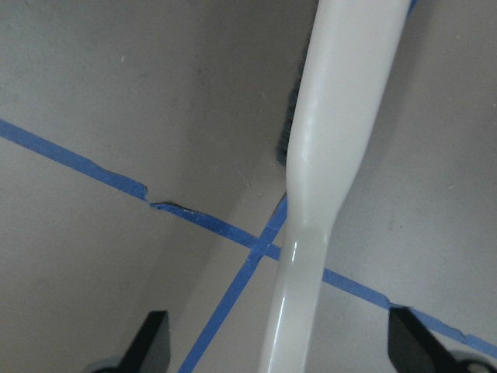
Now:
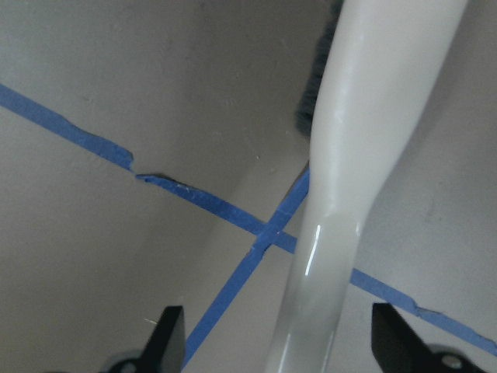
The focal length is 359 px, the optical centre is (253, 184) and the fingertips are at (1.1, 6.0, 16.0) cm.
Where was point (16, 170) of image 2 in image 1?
[52, 205]
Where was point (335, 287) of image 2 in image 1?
[310, 290]
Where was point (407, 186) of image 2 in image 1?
[370, 201]
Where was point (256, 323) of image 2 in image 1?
[254, 324]
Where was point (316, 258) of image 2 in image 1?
[294, 265]
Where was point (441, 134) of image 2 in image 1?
[393, 158]
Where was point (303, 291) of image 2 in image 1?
[285, 294]
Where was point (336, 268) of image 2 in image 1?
[310, 273]
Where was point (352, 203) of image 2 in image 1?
[321, 219]
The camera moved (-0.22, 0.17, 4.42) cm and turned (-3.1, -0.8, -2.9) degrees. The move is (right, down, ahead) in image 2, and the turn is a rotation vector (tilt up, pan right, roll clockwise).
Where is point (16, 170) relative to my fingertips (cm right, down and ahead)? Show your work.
Same point in image 1: (52, 205)
Lens distortion: small
Corrected for the turn = (52, 205) rotated by (3.1, 0.8, 2.9) degrees = (58, 175)
Parallax in x = 58 - 16 = 42 px
Pixels from centre = 58 - 253 = -195 px
Depth = (focal length * move right - pixels from centre * move ahead) / parallax = (359 * (-0.22) - (-195) * 4.42) / 42 = (-78.98 - (-861.9)) / 42 = 782.92 / 42 = 18.6 cm
Right of the camera = (x - centre x) * depth / focal length = (16 - 253) * 18.6 / 359 = -12.3 cm
Down from the camera = (y - centre y) * depth / focal length = (170 - 184) * 18.6 / 359 = -0.7 cm
Offset = (right, down, depth) - fingertips = (-12.3, -0.7, 18.6) - (1.1, 6.0, 16.0) = (-13.4, -6.7, 2.6) cm
Is that point where the fingertips would close? no
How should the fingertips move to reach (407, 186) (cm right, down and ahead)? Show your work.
Same point in image 1: (370, 201)
Lens distortion: small
Corrected for the turn = (370, 201) rotated by (3.1, 0.8, 2.9) degrees = (375, 188)
Parallax in x = 375 - 407 = -32 px
Pixels from centre = 375 - 253 = 122 px
Depth = (focal length * move right - pixels from centre * move ahead) / parallax = (359 * (-0.22) - 122 * 4.42) / (-32) = (-78.98 - 539.24) / (-32) = -618.22 / (-32) = 19.3 cm
Right of the camera = (x - centre x) * depth / focal length = (407 - 253) * 19.3 / 359 = 8.3 cm
Down from the camera = (y - centre y) * depth / focal length = (186 - 184) * 19.3 / 359 = 0.1 cm
Offset = (right, down, depth) - fingertips = (8.3, 0.1, 19.3) - (1.1, 6.0, 16.0) = (7.2, -5.9, 3.3) cm
Is that point where the fingertips would close? no
